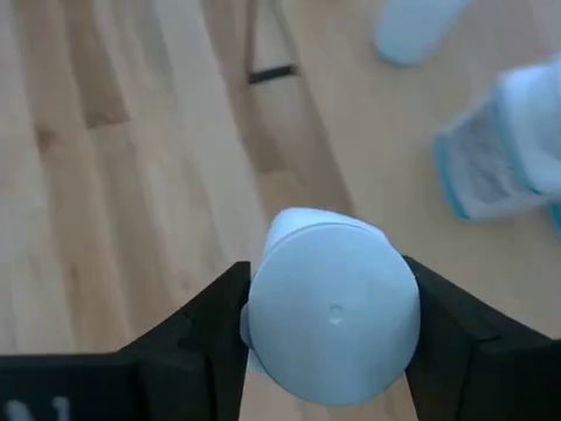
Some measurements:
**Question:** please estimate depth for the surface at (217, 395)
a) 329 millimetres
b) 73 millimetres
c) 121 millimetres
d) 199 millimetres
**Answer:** b

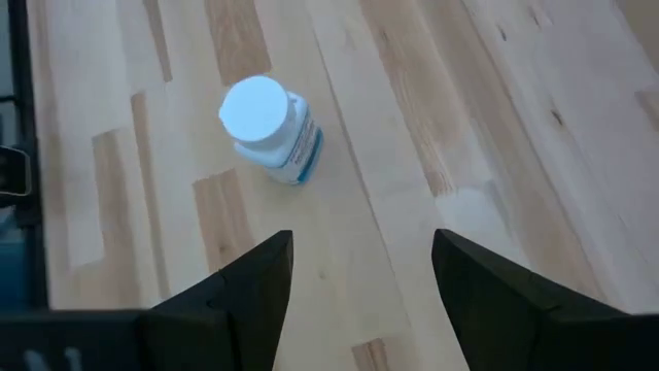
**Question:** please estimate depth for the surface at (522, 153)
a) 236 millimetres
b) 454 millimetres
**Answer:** a

